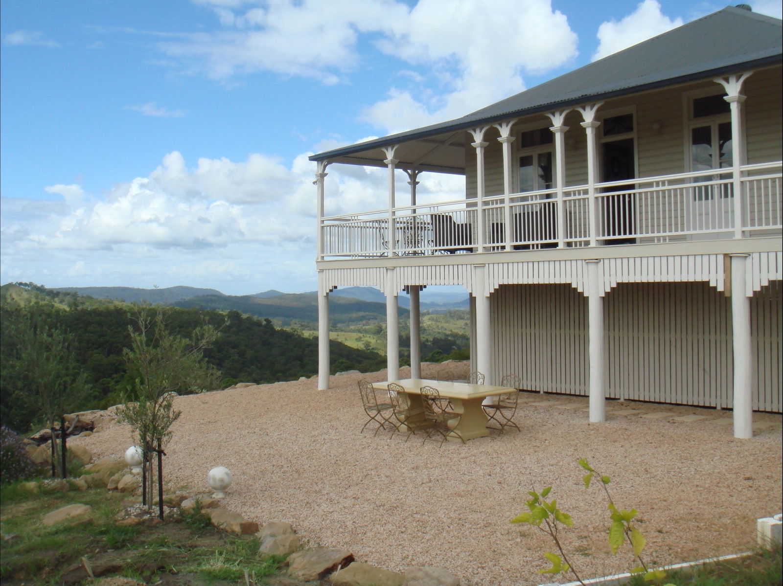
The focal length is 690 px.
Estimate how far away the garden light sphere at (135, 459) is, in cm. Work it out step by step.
Endpoints: (134, 445), (134, 473)
Real size ≈ 36.9 cm
Apparent size = 473 − 445 = 28 px
Distance = focal length × real size ÷ apparent size = 690 × 36.9 ÷ 28 = 909.3 cm
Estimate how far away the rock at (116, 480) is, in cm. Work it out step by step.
Endpoints: (124, 469), (111, 490)
Real size ≈ 31.6 cm
Apparent size = √((124 − 111)² + (490 − 469)²) = 25 px
Distance = focal length × real size ÷ apparent size = 690 × 31.6 ÷ 25 = 872.2 cm
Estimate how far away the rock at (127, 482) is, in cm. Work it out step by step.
Endpoints: (118, 483), (141, 483)
Real size ≈ 28.8 cm
Apparent size = 141 − 118 = 23 px
Distance = focal length × real size ÷ apparent size = 690 × 28.8 ÷ 23 = 864.0 cm
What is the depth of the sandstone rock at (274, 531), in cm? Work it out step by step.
Endpoints: (257, 534), (292, 527)
Real size ≈ 35.0 cm
Apparent size = √((292 − 257)² + (534 − 527)²) = 36 px
Distance = focal length × real size ÷ apparent size = 690 × 35.0 ÷ 36 = 670.8 cm
